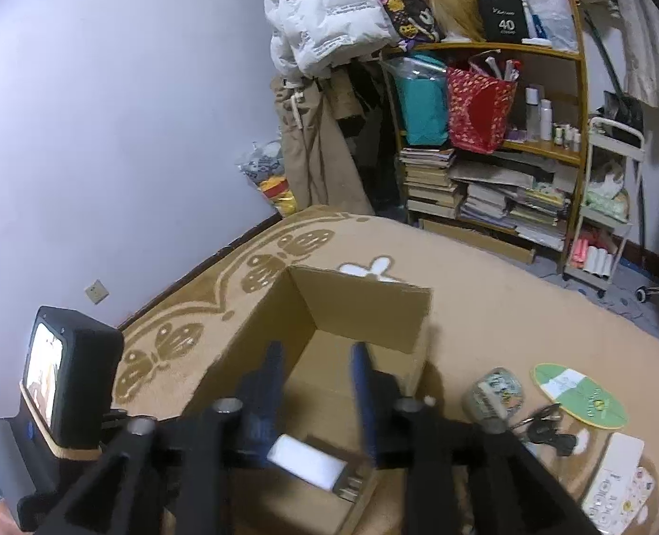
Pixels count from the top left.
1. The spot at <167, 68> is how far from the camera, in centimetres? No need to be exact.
83 cm.
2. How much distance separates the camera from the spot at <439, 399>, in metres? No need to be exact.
0.25 m.
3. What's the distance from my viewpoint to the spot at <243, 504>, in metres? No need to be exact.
0.20 m.
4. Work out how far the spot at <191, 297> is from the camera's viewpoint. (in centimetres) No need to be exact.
49 cm.
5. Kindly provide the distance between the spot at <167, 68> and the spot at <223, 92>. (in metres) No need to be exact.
0.28 m.
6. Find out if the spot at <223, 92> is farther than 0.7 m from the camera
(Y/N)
Y.
